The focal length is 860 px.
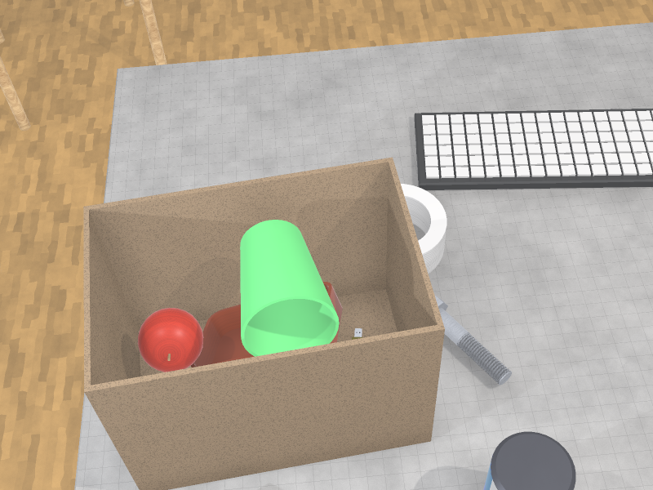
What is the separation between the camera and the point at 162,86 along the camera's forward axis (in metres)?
1.245

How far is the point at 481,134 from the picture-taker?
114.1 centimetres

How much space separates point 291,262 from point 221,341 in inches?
7.39

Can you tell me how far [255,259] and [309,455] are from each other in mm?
219

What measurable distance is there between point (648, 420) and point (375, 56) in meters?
0.642

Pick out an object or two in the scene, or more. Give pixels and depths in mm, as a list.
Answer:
- cup (278, 278): 759 mm
- keyboard (535, 149): 1116 mm
- bolt (473, 346): 936 mm

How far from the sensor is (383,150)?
1150 millimetres

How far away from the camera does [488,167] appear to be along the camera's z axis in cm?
110.1

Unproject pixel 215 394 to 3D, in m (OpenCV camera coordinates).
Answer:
(-0.096, 0.128, 0.742)

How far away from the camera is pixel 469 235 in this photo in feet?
3.469

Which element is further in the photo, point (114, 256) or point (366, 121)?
point (366, 121)

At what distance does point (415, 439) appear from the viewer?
0.887m

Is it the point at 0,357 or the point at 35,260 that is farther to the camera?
the point at 35,260

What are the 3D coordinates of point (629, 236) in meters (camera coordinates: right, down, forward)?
(0.367, -0.010, 1.046)

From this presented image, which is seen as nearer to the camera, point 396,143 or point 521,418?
point 521,418

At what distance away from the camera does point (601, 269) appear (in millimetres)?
1018

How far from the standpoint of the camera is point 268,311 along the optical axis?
0.829 metres

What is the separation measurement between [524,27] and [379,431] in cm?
178.8
